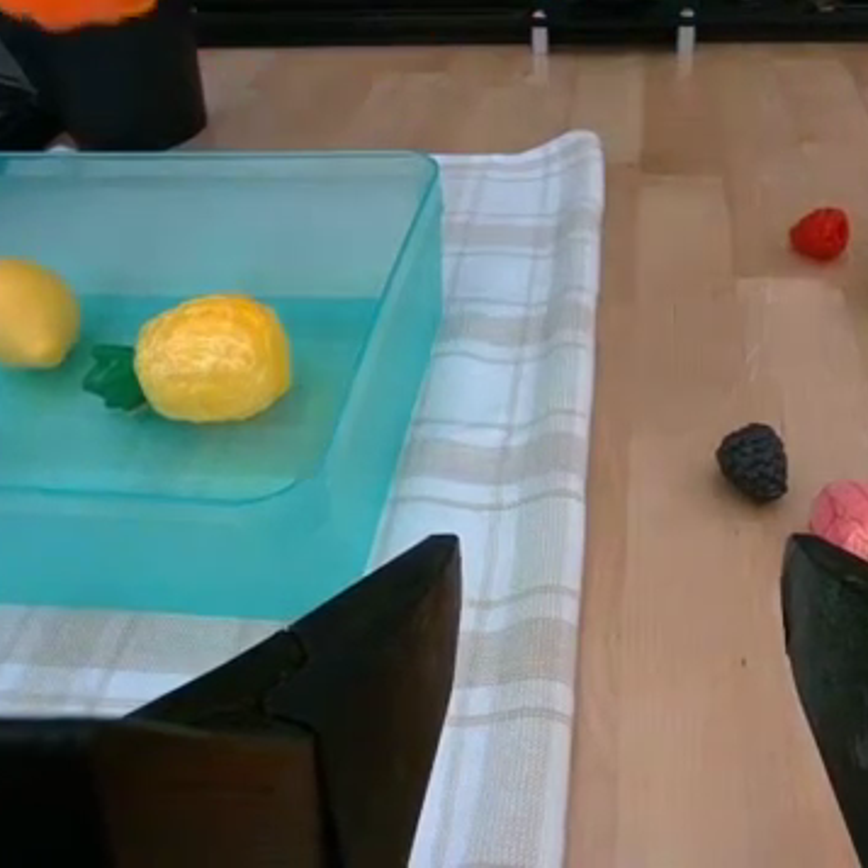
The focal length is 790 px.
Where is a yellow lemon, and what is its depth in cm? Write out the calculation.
Pixel: (15, 300)
Opposite edges: (10, 366), (20, 262)
Apparent size = √((20 - 10)² + (366 - 262)²) = 104 px
Actual size ≈ 4.2 cm
Distance = focal length · actual size / apparent size = 790 · 4.2 / 104 = 31.9 cm
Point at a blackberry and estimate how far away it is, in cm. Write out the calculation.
Pixel: (750, 453)
Opposite edges: (739, 432), (773, 499)
Apparent size = √((773 - 739)² + (499 - 432)²) = 75 px
Actual size ≈ 2.5 cm
Distance = focal length · actual size / apparent size = 790 · 2.5 / 75 = 26.3 cm
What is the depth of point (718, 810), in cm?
20.2
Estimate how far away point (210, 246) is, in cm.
35.4
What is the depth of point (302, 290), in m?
0.363
